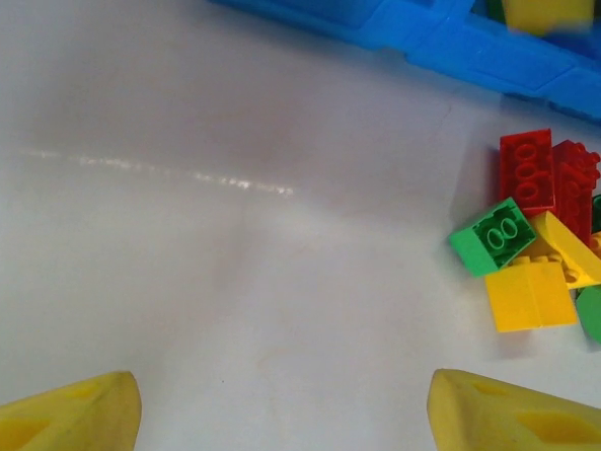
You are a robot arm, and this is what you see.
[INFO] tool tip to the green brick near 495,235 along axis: 0.159 metres
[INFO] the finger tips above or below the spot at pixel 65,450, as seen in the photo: above
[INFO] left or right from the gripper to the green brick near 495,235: right
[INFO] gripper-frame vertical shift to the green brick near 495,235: down: 0.032 metres
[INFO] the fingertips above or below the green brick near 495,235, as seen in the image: below
